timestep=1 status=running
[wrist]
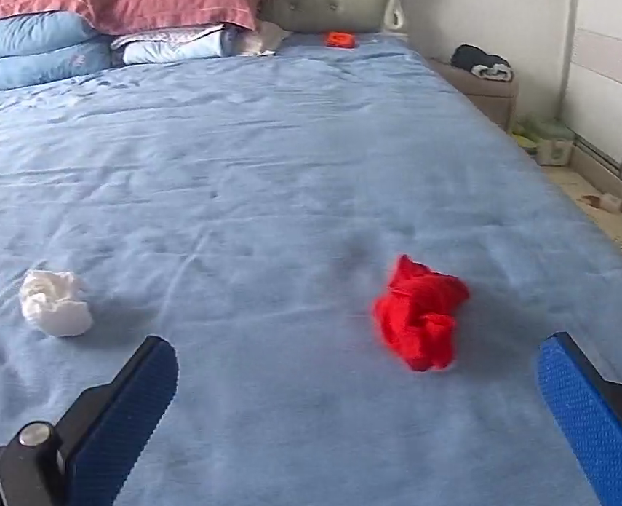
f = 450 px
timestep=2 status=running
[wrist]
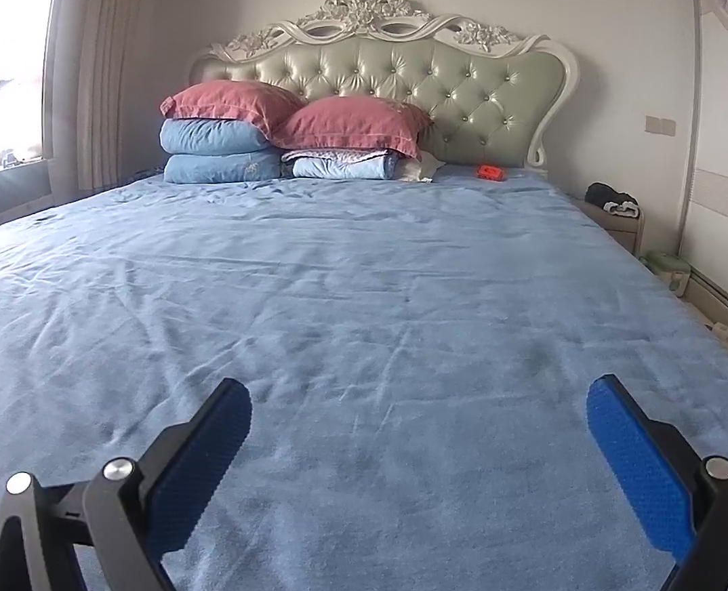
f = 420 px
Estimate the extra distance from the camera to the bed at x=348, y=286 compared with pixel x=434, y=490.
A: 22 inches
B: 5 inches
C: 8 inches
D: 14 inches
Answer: D
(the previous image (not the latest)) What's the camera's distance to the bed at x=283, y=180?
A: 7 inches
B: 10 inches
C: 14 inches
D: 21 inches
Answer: D
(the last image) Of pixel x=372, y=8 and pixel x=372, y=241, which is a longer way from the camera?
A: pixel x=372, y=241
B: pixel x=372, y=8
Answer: B
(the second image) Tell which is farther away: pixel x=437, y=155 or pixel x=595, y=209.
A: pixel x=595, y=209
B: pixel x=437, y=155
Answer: B
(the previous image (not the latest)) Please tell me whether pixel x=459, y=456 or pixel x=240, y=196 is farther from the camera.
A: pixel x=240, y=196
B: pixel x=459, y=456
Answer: A
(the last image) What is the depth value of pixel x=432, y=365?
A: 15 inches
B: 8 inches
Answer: A
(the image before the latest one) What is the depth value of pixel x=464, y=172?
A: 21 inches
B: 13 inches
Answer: A
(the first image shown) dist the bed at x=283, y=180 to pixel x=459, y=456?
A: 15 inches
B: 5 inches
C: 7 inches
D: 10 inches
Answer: A
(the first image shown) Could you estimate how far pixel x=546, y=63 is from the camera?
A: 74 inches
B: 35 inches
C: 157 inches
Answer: A
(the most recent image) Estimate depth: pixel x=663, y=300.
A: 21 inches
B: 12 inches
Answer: A
